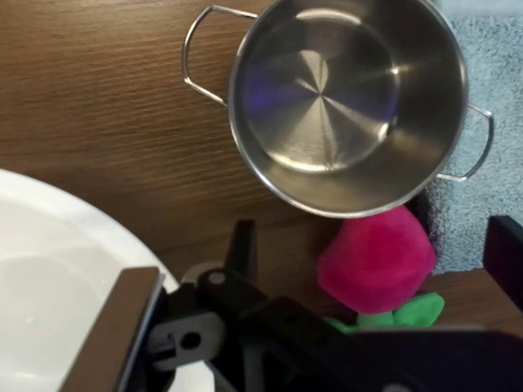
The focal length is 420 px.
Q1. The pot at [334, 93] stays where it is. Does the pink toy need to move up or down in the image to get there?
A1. up

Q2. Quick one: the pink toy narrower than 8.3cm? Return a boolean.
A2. true

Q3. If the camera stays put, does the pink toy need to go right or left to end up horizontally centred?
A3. left

